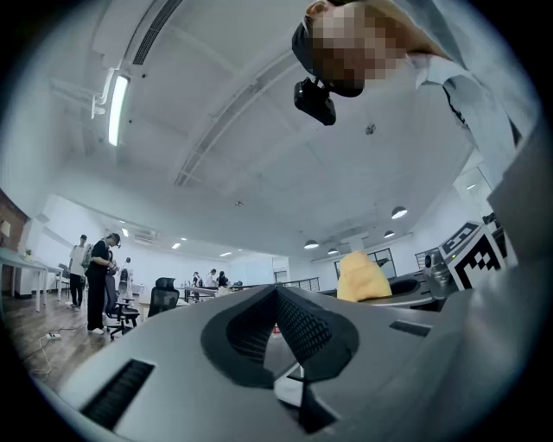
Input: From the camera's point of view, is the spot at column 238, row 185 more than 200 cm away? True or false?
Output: True
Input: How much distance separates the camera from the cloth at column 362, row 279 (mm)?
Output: Around 155 mm.
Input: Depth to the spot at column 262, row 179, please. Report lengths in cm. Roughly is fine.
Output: About 319 cm from the camera.
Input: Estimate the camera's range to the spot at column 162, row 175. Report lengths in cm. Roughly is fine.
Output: The spot at column 162, row 175 sits about 245 cm away.
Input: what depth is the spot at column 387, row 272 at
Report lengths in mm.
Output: 5063 mm from the camera.
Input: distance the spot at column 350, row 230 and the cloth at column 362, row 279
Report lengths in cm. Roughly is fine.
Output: roughly 646 cm
